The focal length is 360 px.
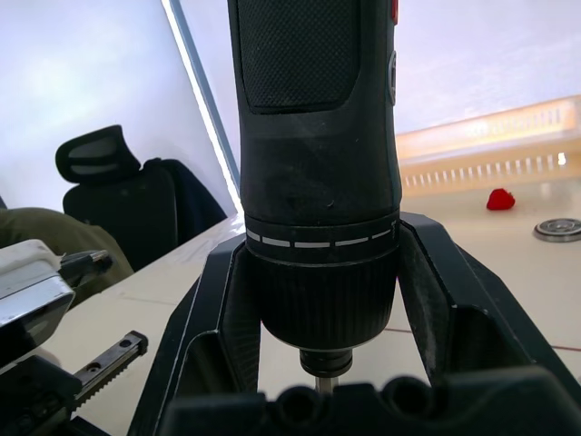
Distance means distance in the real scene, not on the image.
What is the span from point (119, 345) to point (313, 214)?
0.522 feet

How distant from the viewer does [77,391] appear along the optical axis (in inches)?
5.70

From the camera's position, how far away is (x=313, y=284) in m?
0.076

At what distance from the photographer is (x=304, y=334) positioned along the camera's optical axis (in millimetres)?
83

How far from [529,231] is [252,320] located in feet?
1.235

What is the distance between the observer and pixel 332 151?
0.070 meters

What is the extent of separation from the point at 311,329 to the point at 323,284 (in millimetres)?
13

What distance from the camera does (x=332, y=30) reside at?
0.065 metres

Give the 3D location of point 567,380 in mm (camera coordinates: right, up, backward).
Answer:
(44, -26, -57)

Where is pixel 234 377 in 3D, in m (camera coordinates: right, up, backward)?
(-0.010, -0.030, -0.066)

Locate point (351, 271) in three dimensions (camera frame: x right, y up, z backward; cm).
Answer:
(1.3, -1.2, -7.5)

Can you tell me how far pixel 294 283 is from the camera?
7.7 cm

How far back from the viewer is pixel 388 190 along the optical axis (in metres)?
0.076

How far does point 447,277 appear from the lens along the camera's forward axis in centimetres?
6.5

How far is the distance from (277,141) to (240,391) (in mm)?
49

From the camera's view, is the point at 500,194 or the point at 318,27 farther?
the point at 500,194

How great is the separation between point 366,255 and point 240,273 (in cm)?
2.7

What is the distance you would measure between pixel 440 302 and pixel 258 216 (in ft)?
0.133

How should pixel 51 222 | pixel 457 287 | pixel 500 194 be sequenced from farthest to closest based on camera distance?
pixel 51 222 > pixel 500 194 > pixel 457 287

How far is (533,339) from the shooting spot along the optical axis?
61 mm

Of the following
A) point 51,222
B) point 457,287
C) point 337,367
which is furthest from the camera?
point 51,222

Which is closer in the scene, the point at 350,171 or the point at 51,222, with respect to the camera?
the point at 350,171
